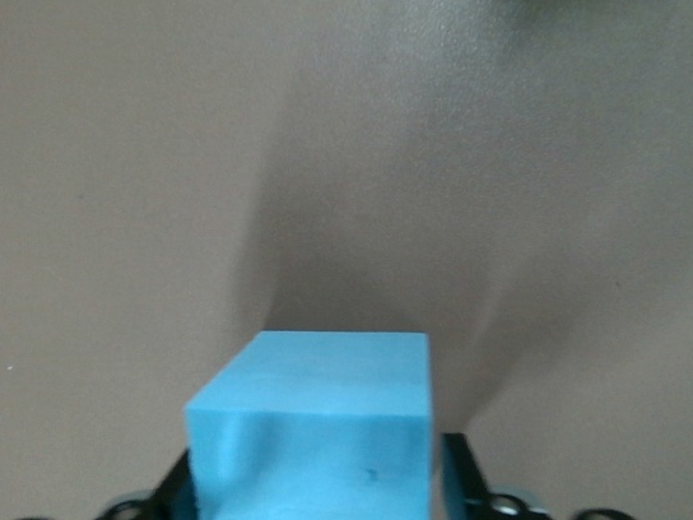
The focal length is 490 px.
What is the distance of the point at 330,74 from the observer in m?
0.162

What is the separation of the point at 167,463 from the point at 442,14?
0.195 m

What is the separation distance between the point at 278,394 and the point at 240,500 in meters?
0.027

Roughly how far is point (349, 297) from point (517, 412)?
7.2 centimetres

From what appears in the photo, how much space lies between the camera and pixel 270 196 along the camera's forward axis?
17.3 cm

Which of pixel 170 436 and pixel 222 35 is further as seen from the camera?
pixel 170 436

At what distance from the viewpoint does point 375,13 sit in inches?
6.15

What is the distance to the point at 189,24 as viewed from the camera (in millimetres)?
167

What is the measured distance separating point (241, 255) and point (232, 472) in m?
0.080

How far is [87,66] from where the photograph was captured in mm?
176

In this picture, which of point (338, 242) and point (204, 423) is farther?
point (338, 242)

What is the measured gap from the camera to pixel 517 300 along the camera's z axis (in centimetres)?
16.4

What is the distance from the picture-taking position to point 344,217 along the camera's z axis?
0.170 metres

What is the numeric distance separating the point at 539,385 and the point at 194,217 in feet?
0.445

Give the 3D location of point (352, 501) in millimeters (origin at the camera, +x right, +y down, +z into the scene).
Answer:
(1, 58, 117)

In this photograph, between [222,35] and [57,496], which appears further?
[57,496]

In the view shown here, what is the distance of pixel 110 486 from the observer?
20.7cm

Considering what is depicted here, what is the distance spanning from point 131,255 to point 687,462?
0.694 feet

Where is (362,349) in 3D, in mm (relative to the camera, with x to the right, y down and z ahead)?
(5, 29, 158)

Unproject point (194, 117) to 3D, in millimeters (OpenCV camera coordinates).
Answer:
(-52, -49, 172)

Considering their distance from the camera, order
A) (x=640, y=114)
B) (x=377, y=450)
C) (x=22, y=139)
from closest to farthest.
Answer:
1. (x=377, y=450)
2. (x=640, y=114)
3. (x=22, y=139)

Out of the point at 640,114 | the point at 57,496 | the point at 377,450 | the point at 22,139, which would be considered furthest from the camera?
the point at 57,496

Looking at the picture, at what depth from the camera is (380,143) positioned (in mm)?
163
